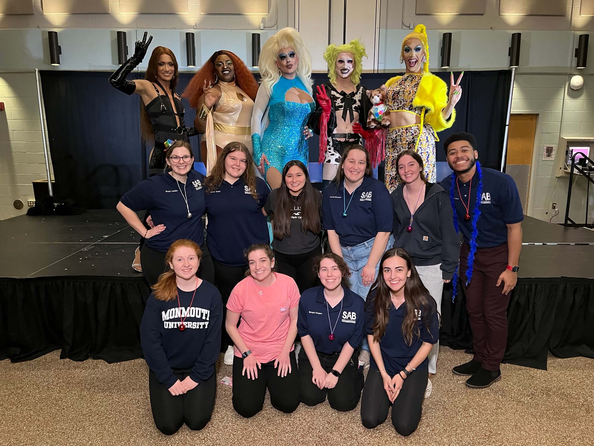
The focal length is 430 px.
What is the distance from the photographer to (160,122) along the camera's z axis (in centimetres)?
296

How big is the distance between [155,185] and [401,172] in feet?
4.38

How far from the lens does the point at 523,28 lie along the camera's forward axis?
6.11 metres

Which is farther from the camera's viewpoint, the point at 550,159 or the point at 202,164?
the point at 550,159

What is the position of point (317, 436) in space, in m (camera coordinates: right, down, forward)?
(0.09, 0.97, 1.97)

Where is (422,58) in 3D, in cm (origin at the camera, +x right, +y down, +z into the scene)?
(82, -107, 281)

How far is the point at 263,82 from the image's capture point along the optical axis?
2.87 metres

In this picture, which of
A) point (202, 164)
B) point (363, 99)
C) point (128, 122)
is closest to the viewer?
point (363, 99)

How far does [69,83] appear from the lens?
5.95 meters

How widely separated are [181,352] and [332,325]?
2.45 feet

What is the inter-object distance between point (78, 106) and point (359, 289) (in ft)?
17.4

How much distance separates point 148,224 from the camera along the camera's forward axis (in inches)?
101

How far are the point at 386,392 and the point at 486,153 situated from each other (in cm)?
502

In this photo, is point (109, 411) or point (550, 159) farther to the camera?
point (550, 159)

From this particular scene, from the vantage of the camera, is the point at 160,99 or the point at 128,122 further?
the point at 128,122

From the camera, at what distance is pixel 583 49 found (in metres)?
6.04

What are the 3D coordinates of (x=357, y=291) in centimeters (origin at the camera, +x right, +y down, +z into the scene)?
(35, 40, 250)

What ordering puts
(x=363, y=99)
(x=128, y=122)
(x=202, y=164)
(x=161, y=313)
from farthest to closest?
(x=128, y=122) > (x=202, y=164) > (x=363, y=99) > (x=161, y=313)

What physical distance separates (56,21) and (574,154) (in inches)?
290

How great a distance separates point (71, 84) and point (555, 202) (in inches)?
284

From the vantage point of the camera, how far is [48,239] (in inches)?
154

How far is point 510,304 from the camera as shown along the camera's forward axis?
2701 mm

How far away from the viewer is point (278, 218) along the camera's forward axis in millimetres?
2371
